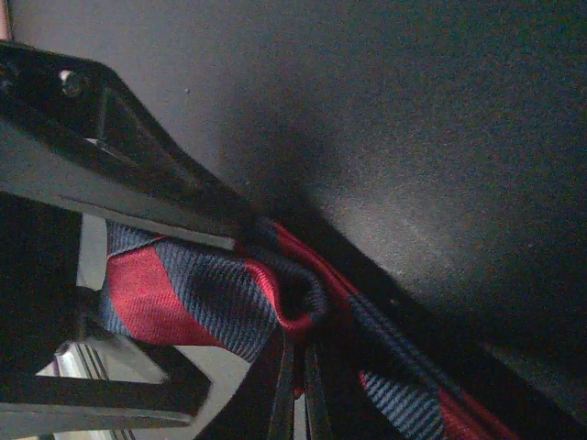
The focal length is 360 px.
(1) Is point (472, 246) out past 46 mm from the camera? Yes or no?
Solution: Yes
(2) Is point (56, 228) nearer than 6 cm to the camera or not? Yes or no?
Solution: No
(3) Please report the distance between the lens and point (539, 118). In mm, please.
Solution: 58 mm, roughly.
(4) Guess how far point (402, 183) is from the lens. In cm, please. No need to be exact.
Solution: Depth: 8 cm.
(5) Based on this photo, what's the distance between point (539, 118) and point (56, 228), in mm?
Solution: That's roughly 144 mm.
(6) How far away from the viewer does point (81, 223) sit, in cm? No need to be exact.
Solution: About 14 cm.
